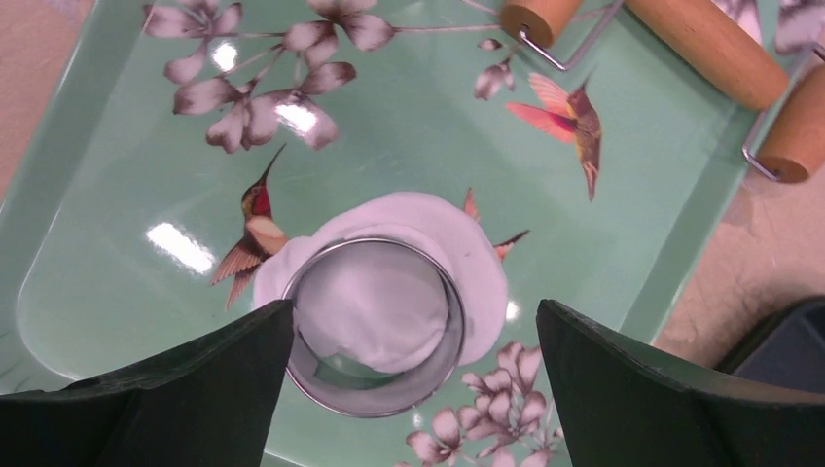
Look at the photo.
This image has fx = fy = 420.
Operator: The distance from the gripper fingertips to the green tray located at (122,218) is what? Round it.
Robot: 15 centimeters.
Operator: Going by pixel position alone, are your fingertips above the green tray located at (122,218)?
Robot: No.
